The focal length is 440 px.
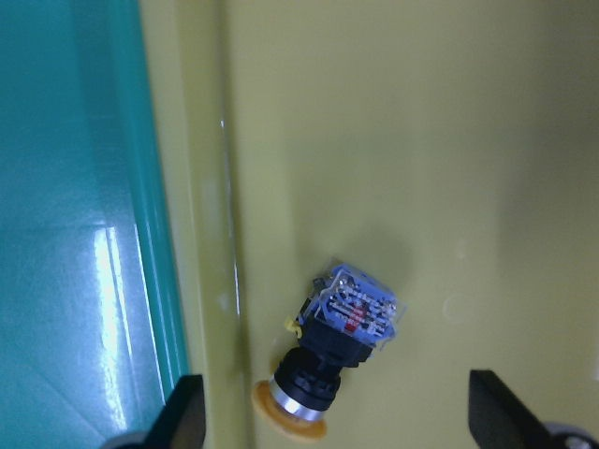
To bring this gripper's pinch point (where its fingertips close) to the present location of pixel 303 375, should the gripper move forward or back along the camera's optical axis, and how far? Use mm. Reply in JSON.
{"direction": "forward", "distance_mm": 23}

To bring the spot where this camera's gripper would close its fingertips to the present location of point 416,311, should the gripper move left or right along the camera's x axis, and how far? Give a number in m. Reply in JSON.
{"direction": "right", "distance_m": 0.043}

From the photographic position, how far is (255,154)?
0.189 metres

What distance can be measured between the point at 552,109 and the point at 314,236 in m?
0.118

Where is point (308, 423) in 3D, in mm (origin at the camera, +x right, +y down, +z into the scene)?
(3, 84, 184)

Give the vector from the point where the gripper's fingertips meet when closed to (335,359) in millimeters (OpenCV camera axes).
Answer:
(2, -2, 20)

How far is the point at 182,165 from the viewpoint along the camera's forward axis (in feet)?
0.546

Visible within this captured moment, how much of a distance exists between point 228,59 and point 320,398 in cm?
14.7

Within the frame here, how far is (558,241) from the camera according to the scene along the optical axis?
0.666 feet

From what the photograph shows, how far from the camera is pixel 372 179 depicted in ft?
0.636

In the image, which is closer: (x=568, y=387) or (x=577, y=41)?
(x=577, y=41)

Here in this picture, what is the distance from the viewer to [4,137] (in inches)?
7.16

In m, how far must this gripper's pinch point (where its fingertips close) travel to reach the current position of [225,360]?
0.057

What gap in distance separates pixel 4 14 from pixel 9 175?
0.212 feet

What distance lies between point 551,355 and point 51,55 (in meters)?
0.266

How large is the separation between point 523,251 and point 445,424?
97mm

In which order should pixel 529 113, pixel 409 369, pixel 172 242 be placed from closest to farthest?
pixel 172 242 < pixel 529 113 < pixel 409 369

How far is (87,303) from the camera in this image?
19.7 centimetres

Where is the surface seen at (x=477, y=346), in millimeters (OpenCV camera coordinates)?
(87, 60, 214)

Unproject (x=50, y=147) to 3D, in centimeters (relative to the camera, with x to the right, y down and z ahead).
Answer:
(-10.6, -3.3, 18.3)

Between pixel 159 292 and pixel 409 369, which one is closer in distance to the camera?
pixel 159 292

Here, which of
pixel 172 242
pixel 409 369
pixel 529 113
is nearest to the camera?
pixel 172 242

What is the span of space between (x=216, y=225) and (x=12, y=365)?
0.121 m

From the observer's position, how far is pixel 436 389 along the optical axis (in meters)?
0.218

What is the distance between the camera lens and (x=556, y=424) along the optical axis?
0.731 ft

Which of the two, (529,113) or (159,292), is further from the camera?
(529,113)

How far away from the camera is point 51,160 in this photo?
0.184 meters
